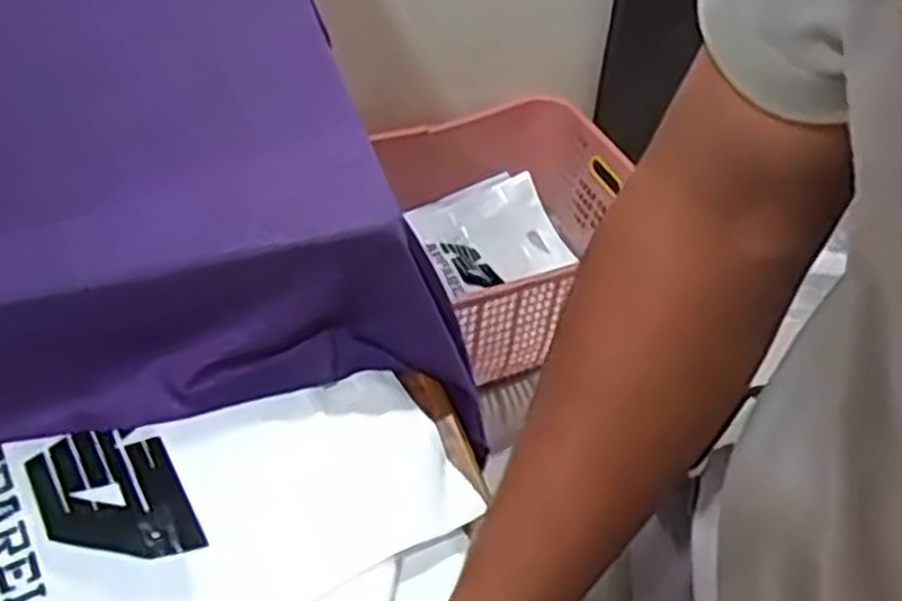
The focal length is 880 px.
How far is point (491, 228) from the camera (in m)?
1.637
